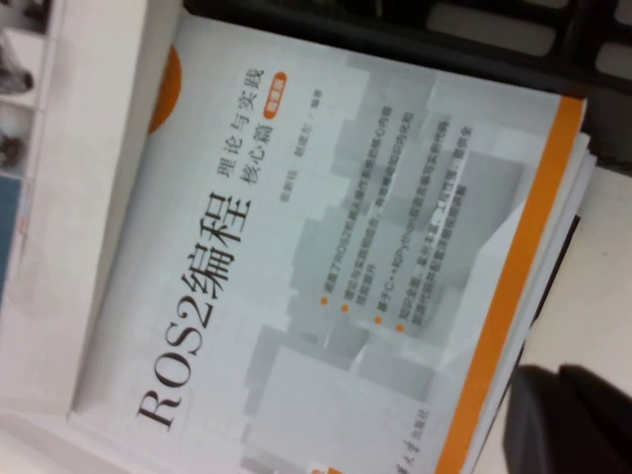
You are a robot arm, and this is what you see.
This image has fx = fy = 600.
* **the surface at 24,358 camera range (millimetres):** 260
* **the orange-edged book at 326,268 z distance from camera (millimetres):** 235
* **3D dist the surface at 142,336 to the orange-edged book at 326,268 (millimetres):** 86
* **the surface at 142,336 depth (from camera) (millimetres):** 256
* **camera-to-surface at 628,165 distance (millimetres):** 262
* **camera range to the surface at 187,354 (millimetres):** 249
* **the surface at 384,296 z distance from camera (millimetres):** 228
